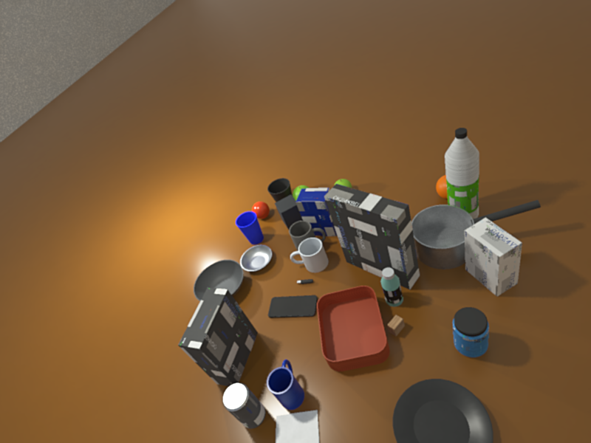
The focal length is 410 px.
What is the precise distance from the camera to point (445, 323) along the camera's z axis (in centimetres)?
104.3

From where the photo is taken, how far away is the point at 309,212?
1.324 meters

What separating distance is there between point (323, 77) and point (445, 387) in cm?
179.5

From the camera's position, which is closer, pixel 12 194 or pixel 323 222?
pixel 323 222

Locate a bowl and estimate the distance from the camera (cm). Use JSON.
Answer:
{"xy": [255, 258], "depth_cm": 141.2}

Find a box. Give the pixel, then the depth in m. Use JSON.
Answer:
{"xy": [289, 211], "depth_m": 1.419}

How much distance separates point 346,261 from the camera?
1.278m

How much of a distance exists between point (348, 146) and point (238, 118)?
2.533ft

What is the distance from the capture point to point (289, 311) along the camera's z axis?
1206mm

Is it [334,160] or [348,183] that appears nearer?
[348,183]

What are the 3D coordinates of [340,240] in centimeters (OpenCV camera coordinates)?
(13.3, 5.6, 120.8)

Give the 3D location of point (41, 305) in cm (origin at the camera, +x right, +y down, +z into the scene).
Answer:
(-99.7, 32.9, 159.1)

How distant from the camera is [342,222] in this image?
1.127m

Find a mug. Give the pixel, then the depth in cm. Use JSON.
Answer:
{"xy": [312, 261], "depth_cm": 125.1}

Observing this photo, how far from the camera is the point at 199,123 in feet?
7.606

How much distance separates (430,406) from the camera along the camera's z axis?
0.913 meters

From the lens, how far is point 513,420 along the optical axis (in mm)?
850

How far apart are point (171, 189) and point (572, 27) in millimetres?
1992

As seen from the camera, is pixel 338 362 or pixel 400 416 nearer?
pixel 400 416

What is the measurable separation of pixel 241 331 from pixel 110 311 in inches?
24.12
